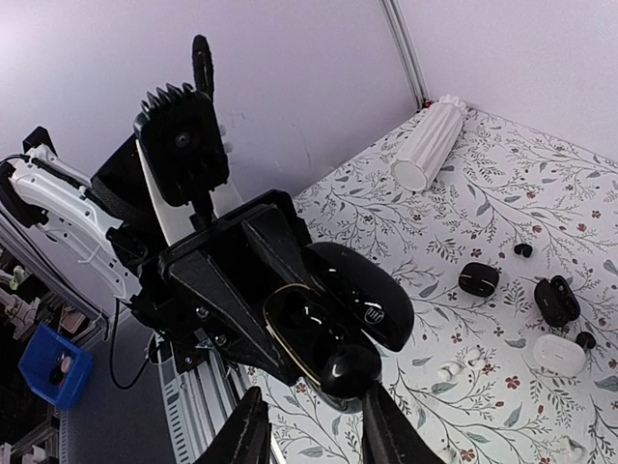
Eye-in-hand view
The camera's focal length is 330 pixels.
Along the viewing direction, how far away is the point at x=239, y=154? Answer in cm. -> It's about 69.7 centimeters away.
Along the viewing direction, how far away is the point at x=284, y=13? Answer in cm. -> It's about 58.6 centimeters away.
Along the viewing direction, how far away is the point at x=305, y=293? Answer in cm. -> It's about 12.1 centimeters away.
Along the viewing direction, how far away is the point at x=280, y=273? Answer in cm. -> It's about 15.1 centimeters away.
